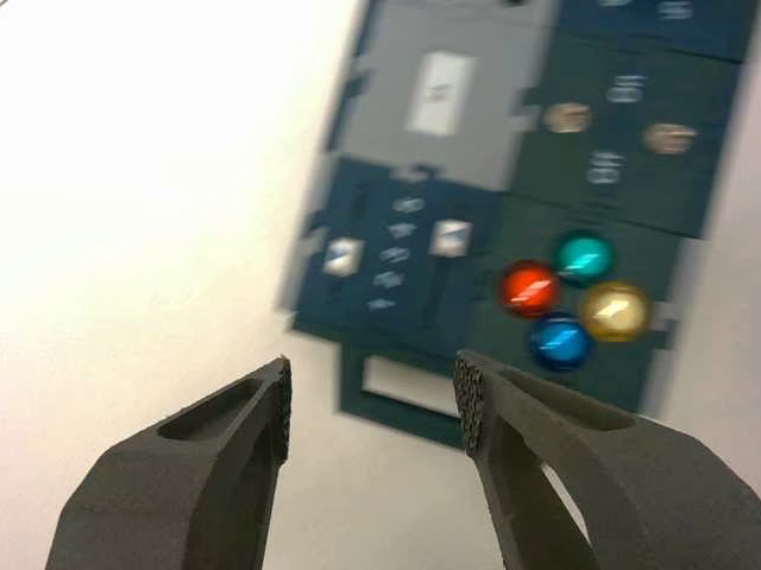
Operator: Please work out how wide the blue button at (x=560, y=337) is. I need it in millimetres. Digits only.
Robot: 30
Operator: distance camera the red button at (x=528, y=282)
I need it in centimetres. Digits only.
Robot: 27.4
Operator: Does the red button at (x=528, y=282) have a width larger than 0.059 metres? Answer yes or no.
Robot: no
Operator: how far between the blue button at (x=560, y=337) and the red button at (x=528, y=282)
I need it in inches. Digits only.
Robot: 1.3
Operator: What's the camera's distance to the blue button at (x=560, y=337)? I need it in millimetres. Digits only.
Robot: 269
